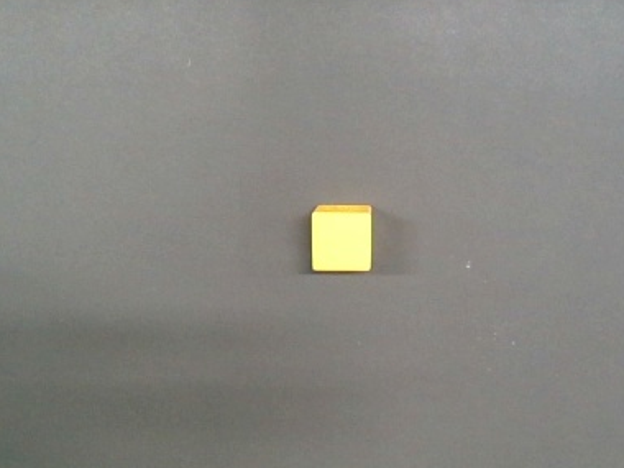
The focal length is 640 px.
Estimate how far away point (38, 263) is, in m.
0.61
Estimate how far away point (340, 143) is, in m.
0.57
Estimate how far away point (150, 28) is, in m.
0.55
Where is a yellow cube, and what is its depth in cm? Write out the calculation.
Position in the image: (340, 225)
Opposite edges: (342, 206), (342, 271)
Span in the image = 271 - 206 = 65 px
Actual span: about 5.6 cm
Distance from the camera = focal length * actual span / span in the image = 640 * 5.6 / 65 = 55.1 cm
